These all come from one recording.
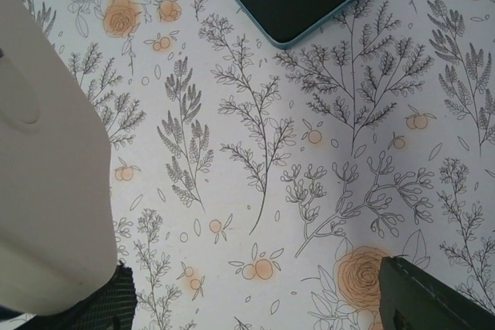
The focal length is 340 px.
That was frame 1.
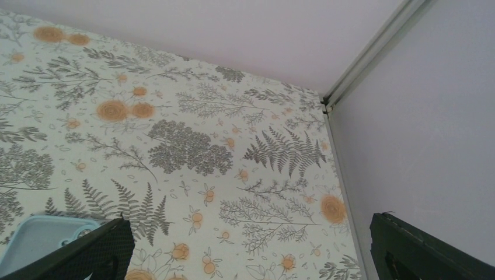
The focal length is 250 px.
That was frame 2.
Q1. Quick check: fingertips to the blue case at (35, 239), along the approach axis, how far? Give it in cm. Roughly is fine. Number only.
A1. 11

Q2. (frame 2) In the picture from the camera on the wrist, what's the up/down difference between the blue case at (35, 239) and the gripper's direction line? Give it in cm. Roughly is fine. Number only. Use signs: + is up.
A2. -13

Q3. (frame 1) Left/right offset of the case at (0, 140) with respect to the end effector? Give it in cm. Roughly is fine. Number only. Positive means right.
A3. -5

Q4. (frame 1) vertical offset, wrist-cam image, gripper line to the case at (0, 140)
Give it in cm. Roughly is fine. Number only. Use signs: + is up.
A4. +5

